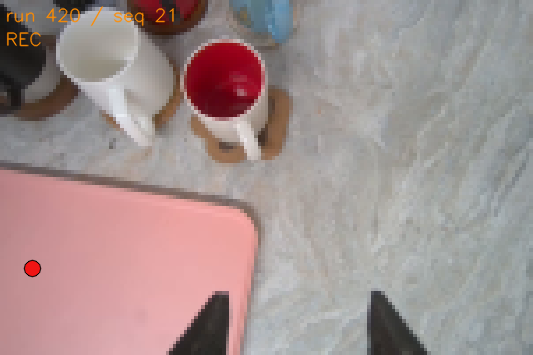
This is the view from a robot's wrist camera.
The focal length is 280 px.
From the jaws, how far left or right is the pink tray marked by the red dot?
Left 28.4 cm
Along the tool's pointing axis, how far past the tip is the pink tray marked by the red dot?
About 16.5 cm
